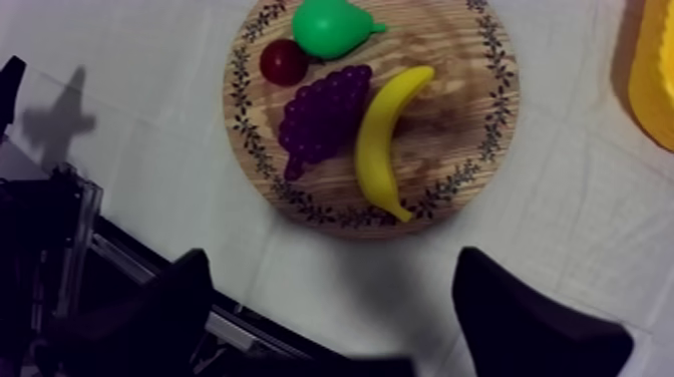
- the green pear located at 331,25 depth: 342 mm.
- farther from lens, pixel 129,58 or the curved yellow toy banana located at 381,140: Pixel 129,58.
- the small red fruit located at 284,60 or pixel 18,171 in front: The small red fruit located at 284,60.
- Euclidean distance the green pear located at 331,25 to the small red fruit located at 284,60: 57 mm.
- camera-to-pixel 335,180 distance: 389 mm.
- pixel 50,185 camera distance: 390 mm.
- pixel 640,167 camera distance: 343 mm.
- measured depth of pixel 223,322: 417 mm.
